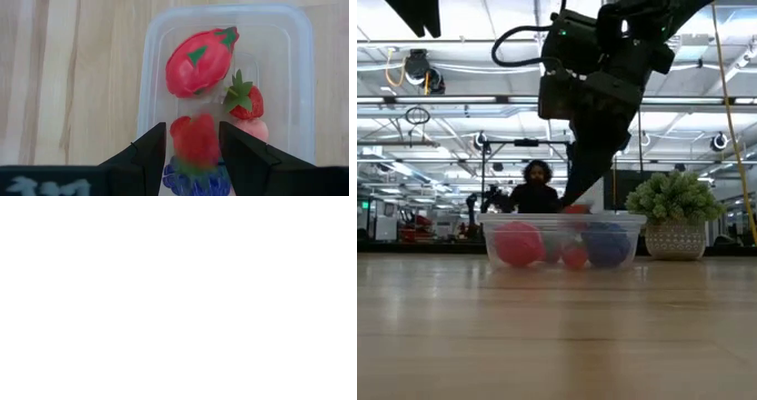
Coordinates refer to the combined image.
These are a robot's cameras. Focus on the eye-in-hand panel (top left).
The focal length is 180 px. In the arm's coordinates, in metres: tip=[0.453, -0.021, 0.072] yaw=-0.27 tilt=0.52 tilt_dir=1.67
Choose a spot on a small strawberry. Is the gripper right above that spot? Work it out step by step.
Small strawberry: at (246, 102)
Where the gripper would land: (199, 125)
Gap right in the picture ≈ 0.040 m
Gap up in the picture ≈ 0.019 m
Picture right, in the arm's axes = (cos(yaw), sin(yaw)) = (cos(-0.27), sin(-0.27)) = (0.964, -0.267)
Picture up, in the arm's axes = (-sin(yaw), cos(yaw)) = (0.267, 0.964)
Move = gap right × picture right + gap up × picture up = 0.040 × (0.964, -0.267) + 0.019 × (0.267, 0.964) = (0.044, 0.008) m
New position = tip + move = (0.453, -0.021) + (0.044, 0.008) = (0.497, -0.013) m
Distance to move = √(0.044² + 0.008²) = 0.045 m
Lined up (within 0.02 m)? 0.045 ≥ 0.02, so no
